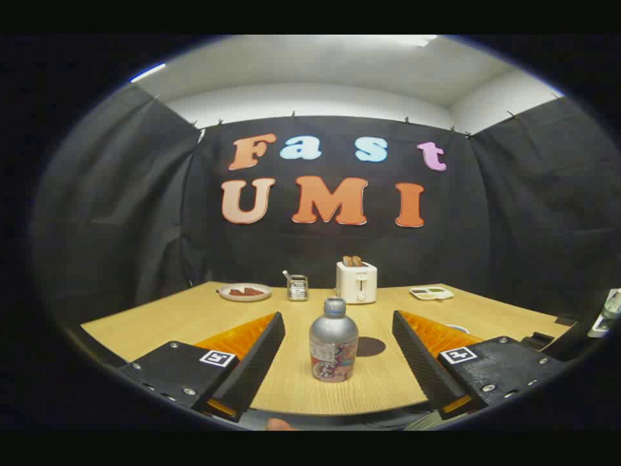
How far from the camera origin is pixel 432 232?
0.867 meters

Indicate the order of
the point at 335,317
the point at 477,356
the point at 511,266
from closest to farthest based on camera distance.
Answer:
the point at 477,356
the point at 335,317
the point at 511,266

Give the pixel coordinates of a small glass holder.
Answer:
(297,287)

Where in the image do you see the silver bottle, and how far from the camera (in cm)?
(334, 340), 22.4 cm

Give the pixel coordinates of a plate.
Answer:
(244,292)

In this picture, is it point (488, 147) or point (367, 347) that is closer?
point (367, 347)

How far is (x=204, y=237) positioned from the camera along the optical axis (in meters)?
0.944

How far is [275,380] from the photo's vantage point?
23.4cm

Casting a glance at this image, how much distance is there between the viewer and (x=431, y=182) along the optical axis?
886mm

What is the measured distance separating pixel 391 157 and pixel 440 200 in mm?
340

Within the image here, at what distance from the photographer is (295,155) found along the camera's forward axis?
0.952 m

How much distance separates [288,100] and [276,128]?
467 millimetres

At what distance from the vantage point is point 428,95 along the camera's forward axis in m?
1.162

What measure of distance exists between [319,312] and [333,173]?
68.1 cm

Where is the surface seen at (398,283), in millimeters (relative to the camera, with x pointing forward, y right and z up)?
(863, 388, -259)

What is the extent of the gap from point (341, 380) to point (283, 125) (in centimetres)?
116.8

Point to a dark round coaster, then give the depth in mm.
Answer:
(370, 345), 346 mm

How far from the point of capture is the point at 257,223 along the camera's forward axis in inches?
36.97

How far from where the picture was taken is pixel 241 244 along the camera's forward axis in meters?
0.938

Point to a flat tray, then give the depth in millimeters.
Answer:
(432,294), 664 millimeters

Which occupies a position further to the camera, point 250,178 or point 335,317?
point 250,178

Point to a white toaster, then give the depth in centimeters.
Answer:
[356,283], 63.4 centimeters

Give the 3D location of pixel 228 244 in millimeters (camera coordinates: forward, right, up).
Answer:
(943, -385, -57)
